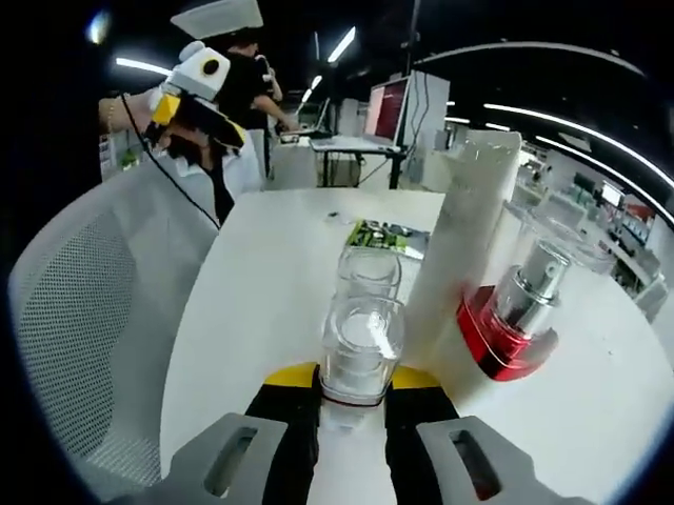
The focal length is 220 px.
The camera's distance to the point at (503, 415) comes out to 131 mm.
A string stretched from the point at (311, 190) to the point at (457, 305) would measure 576 mm.
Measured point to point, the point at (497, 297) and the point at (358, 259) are 60 mm apart.
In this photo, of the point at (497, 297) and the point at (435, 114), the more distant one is the point at (435, 114).
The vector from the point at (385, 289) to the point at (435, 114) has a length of 5128 mm.
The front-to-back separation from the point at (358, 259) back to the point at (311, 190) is 491 mm.
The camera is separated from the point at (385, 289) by 87 mm.
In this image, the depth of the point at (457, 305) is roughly 79 mm.
